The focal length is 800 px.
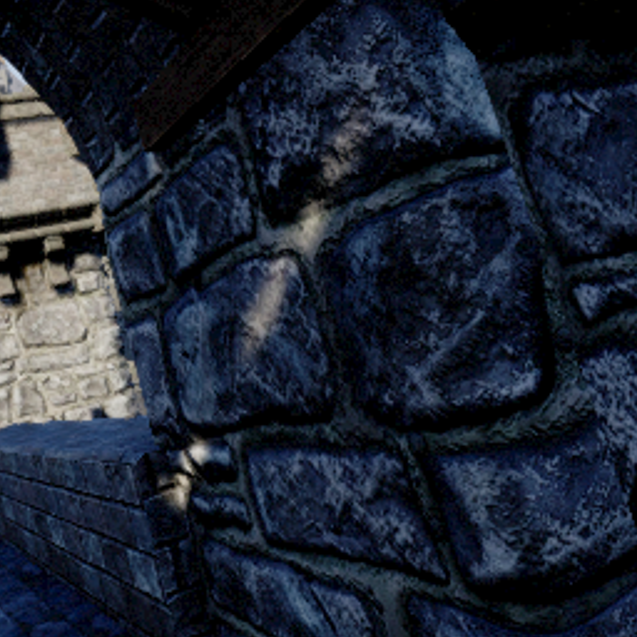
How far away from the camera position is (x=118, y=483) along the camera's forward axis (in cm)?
405

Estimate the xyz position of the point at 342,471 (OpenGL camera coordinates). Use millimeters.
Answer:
(50, -491, -2634)

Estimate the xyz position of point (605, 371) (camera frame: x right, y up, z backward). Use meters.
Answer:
(0.86, -0.17, -2.72)

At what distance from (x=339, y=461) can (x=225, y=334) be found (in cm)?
75

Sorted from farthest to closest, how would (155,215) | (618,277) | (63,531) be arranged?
(63,531) > (155,215) > (618,277)

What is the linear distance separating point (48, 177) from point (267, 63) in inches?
466

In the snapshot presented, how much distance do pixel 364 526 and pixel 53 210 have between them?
1188 cm

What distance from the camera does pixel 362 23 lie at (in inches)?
86.0

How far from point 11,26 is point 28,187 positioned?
10168 mm

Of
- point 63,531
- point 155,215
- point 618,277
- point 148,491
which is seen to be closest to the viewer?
point 618,277

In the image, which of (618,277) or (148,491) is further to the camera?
(148,491)

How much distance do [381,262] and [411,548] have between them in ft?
2.77

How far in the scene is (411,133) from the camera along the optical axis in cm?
215

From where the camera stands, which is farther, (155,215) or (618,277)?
(155,215)

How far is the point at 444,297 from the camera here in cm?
216

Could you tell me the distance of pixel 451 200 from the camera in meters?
2.15

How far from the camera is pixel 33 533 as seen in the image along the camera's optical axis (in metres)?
6.30

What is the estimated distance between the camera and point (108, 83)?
3.39 meters

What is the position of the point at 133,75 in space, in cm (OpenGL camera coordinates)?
(-78, 101, -321)

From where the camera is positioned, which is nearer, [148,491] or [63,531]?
[148,491]

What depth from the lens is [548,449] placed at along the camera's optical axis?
2.21 meters

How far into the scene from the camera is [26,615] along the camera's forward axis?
5.16 meters

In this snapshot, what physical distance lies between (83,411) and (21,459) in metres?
7.65
